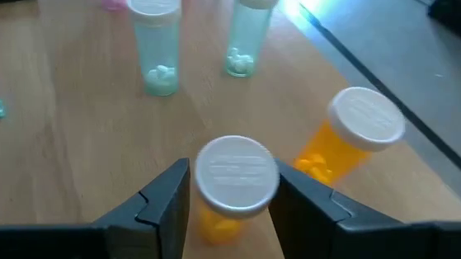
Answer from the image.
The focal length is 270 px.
How far does the white cap at (x=236, y=167) lie from the point of view of this shot? -> 8.6 centimetres
Is the white cap at (x=236, y=167) small enough across to fit a 4 centimetres opening? -> yes
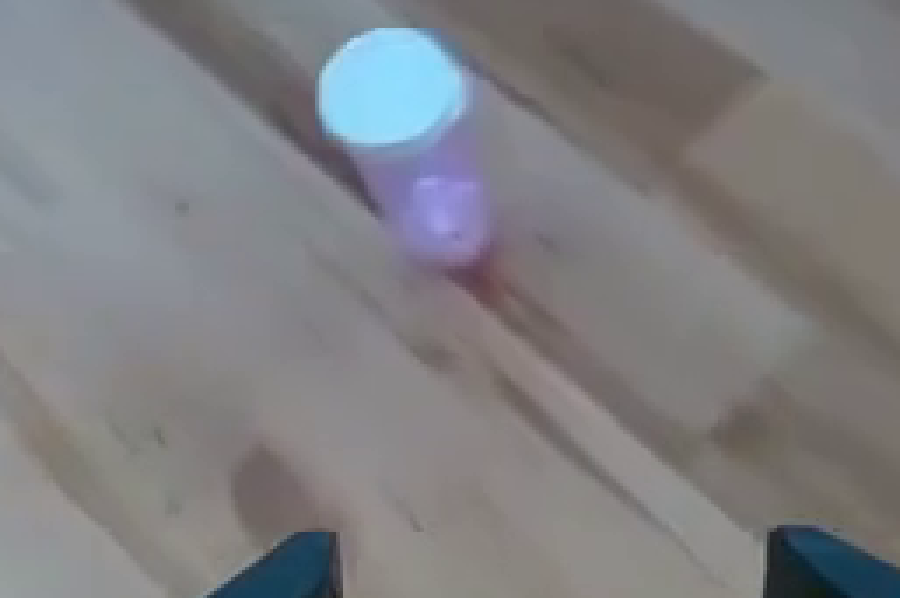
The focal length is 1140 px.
How far does the red-pink medicine bottle at (x=390, y=85) lie from the point of view of this shot? -> 21.3 centimetres
Is the red-pink medicine bottle at (x=390, y=85) small enough across to fit a 5 centimetres opening? -> yes
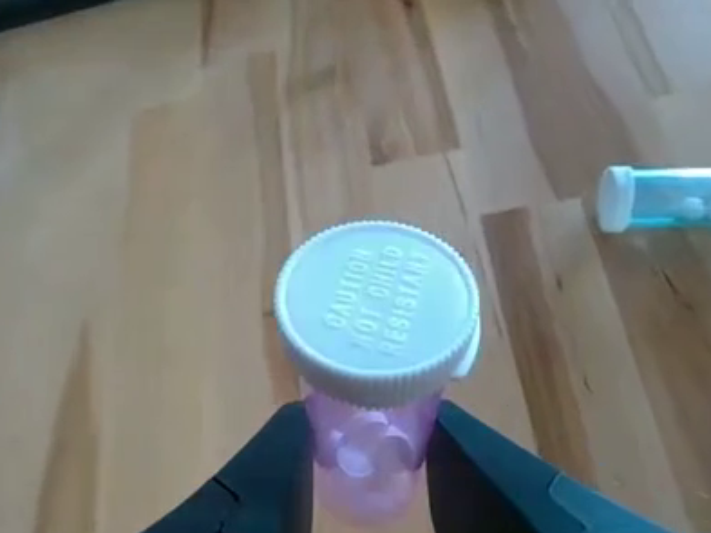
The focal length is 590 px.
How far does the white cap at (x=375, y=291) lie from the point of view of this shot? -> 7.6 centimetres
